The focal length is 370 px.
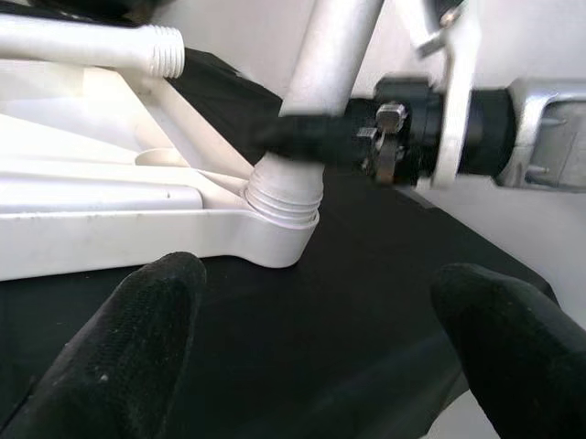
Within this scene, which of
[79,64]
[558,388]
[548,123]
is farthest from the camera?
[79,64]

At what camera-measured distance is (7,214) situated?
190 mm

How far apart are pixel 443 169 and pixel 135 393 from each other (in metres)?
0.173

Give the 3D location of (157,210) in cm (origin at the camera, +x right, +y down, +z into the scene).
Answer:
(-8.7, -0.5, 23.2)

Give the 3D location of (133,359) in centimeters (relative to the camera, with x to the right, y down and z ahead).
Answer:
(-2.7, 2.4, 6.2)

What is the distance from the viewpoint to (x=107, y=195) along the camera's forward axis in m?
0.220

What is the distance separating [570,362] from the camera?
60 mm

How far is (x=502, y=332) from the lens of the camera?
0.238 feet

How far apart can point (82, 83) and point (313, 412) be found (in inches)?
16.54

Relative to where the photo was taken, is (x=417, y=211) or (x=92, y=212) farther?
(x=417, y=211)

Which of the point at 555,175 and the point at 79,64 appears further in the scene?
the point at 79,64

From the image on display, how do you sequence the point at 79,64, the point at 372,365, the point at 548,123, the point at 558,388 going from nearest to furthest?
the point at 558,388, the point at 548,123, the point at 372,365, the point at 79,64

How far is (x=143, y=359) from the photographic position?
0.065 metres

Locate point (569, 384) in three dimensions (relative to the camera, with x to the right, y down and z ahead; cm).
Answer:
(4.4, 2.7, 6.0)

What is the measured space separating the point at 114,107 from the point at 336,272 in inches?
12.39

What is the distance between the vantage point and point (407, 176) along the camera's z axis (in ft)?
0.665

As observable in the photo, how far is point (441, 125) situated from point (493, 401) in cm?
14.3

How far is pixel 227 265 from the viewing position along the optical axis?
27.2 centimetres

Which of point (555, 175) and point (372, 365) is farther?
point (372, 365)

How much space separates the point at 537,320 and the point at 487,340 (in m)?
0.012

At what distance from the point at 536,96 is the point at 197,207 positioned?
0.668 ft

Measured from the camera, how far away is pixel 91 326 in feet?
0.215

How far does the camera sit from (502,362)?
0.073m
